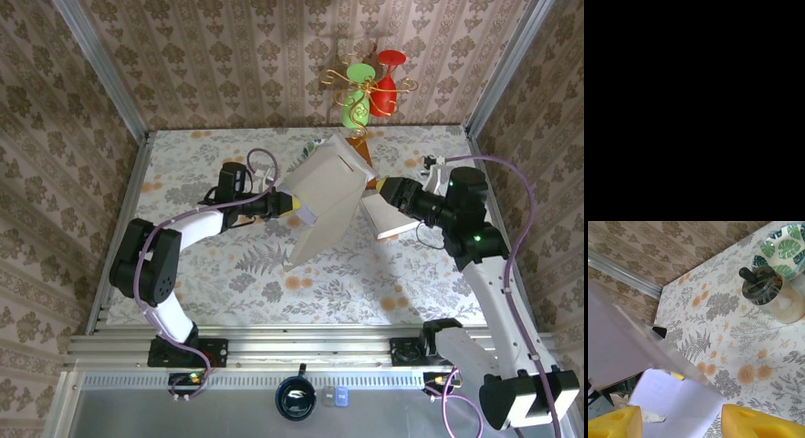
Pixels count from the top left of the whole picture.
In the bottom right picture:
Q: The jar at (772,295) is it farther from camera than the leaf-patterned bowl at (785,240)? Format: JSON
A: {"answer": false}
Q: How far back from the lens is pixel (681,407)? In centimetres, please. Format: JSON
A: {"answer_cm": 13.4}
Q: If you stretched a string from the leaf-patterned bowl at (785,240) straight to the jar at (772,295), how long would it be? In centimetres, please. Format: JSON
A: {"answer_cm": 17.7}
